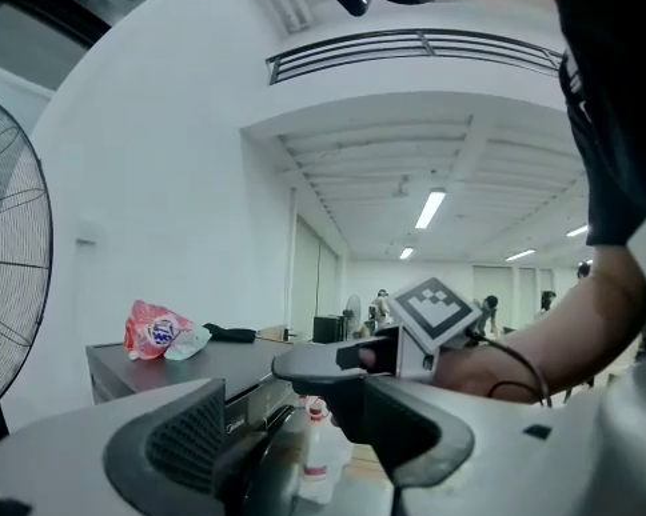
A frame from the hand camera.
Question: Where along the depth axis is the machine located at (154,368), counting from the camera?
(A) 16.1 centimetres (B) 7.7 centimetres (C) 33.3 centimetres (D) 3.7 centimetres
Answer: (C) 33.3 centimetres

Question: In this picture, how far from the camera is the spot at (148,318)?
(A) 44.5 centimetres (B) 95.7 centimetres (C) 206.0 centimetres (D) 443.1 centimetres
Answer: (A) 44.5 centimetres

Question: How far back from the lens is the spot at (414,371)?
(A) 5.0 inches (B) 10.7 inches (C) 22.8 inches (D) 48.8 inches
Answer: (A) 5.0 inches

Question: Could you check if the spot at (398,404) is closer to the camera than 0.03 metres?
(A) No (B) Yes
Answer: (A) No

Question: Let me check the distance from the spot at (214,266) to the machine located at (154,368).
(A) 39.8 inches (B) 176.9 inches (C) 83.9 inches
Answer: (A) 39.8 inches

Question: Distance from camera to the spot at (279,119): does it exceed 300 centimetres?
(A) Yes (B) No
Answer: (B) No

